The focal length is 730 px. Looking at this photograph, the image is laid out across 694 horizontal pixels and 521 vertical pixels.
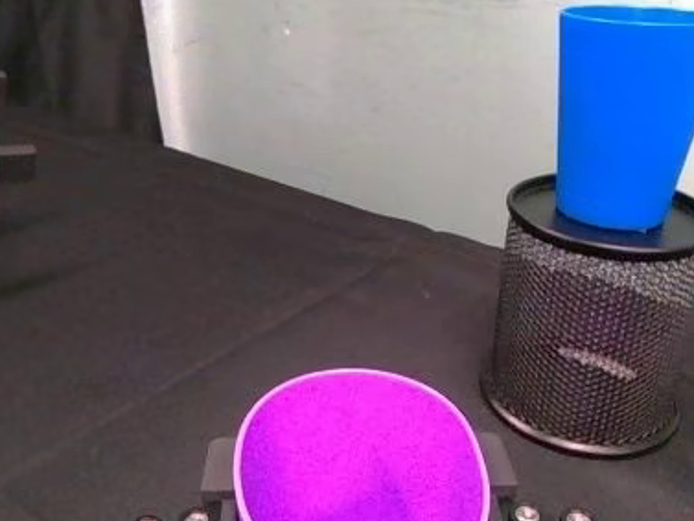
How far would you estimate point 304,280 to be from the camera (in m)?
0.45

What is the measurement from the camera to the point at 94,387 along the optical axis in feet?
1.13

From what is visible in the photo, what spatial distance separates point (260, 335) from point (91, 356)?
0.289ft

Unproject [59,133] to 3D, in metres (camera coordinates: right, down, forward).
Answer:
(-0.297, -0.131, 0.726)

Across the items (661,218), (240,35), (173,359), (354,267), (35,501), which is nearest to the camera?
(35,501)

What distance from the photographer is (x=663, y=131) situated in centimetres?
27.3

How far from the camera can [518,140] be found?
2.562 ft

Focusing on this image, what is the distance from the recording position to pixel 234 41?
0.98 m

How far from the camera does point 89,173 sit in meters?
0.62

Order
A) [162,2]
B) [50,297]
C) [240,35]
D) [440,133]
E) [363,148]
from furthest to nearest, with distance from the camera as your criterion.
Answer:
[162,2] → [240,35] → [363,148] → [440,133] → [50,297]

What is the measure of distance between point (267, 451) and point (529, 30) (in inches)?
26.13

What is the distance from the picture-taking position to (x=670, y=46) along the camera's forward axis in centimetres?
25.6

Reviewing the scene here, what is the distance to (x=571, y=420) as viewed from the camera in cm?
31.4

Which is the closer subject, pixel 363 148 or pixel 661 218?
pixel 661 218

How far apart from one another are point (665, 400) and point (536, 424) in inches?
2.15

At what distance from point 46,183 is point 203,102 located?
19.65 inches

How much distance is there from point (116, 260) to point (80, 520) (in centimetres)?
22.5

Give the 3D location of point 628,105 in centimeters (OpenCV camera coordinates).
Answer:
(10.3, -5.7, 27.0)

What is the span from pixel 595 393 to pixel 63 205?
41.4 cm

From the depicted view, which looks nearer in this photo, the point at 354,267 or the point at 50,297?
the point at 50,297

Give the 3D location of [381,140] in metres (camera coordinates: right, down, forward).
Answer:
(0.042, -0.147, 0.889)

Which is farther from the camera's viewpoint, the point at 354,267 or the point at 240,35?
the point at 240,35

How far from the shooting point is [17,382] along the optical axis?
34.3 cm
